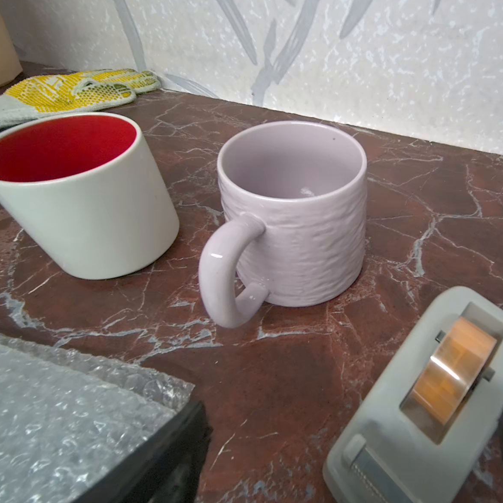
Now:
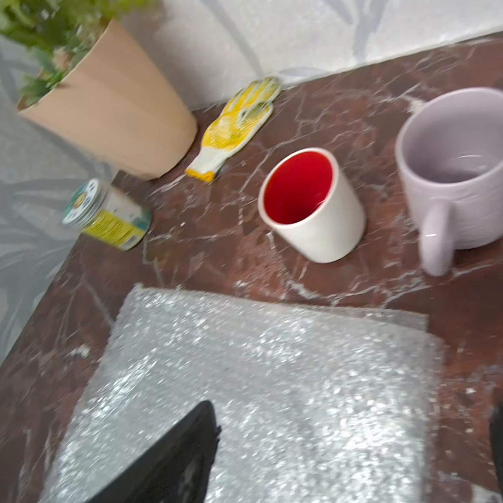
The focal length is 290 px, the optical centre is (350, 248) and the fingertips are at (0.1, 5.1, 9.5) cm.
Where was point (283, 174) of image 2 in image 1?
[56, 129]
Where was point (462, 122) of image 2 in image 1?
[312, 160]
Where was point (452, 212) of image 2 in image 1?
[261, 239]
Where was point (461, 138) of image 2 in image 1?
[307, 175]
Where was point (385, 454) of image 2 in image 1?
out of view
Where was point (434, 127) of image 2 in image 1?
[281, 153]
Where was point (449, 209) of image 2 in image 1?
[256, 231]
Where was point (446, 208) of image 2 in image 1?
[251, 228]
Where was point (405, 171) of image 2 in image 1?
[222, 174]
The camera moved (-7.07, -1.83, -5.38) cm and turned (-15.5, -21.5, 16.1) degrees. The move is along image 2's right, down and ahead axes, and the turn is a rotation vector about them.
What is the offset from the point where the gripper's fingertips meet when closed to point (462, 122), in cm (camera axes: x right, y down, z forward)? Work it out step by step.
In image 1: (312, 160)
Lens distortion: small
Without the rotation = (312, 160) rotated by (15.5, 21.5, -16.1) degrees = (385, 64)
Shift in x = 385 - 462 = -77 px
Pixels from centre = 385 - 350 = 35 px
Depth = (focal length * move right - pixels from centre * move ahead) / shift = (290 * (-7.07) - 35 * (-5.38)) / (-77) = (-2050.3 - (-188.3)) / (-77) = -1862 / (-77) = 24.2 cm
Right of the camera ≈ 9.4 cm
Down from the camera ≈ -9.8 cm
Offset = (right, down, depth) - fingertips = (9.4, -9.8, 24.2) - (0.1, 5.1, 9.5) = (9.3, -14.9, 14.7) cm
If I closed now, would that point be between the fingertips? no
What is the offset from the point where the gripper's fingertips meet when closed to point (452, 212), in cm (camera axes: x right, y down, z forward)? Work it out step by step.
In image 1: (261, 239)
Lens distortion: small
Without the rotation = (261, 239) rotated by (15.5, 21.5, -16.1) degrees = (360, 170)
Shift in x = 360 - 452 = -92 px
Pixels from centre = 360 - 350 = 10 px
Depth = (focal length * move right - pixels from centre * move ahead) / shift = (290 * (-7.07) - 10 * (-5.38)) / (-92) = (-2050.3 - (-53.8)) / (-92) = -1996.5 / (-92) = 21.7 cm
Right of the camera ≈ 7.7 cm
Down from the camera ≈ -2.5 cm
Offset = (right, down, depth) - fingertips = (7.7, -2.5, 21.7) - (0.1, 5.1, 9.5) = (7.6, -7.6, 12.2) cm
If I closed now, would that point be between the fingertips? no
